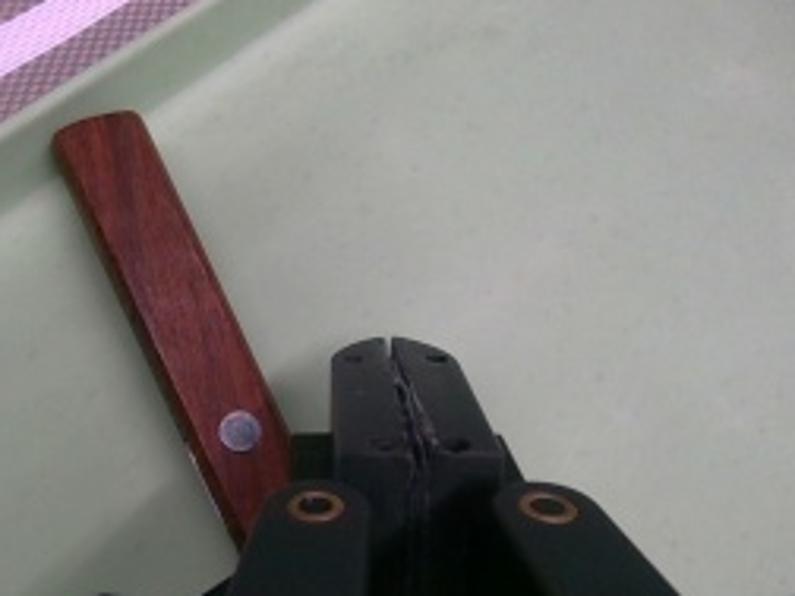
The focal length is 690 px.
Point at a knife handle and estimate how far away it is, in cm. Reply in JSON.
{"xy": [187, 326], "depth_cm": 11.2}
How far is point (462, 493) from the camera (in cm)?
7.3
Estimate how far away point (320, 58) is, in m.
0.147
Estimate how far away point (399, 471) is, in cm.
7.3
